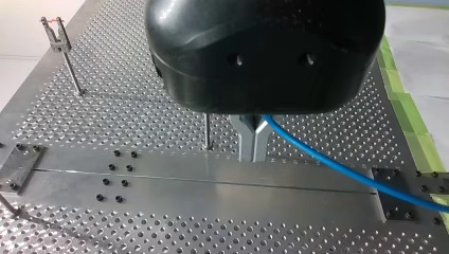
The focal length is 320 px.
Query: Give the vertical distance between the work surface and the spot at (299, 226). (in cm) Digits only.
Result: 0.0
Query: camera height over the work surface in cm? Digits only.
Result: 45.2
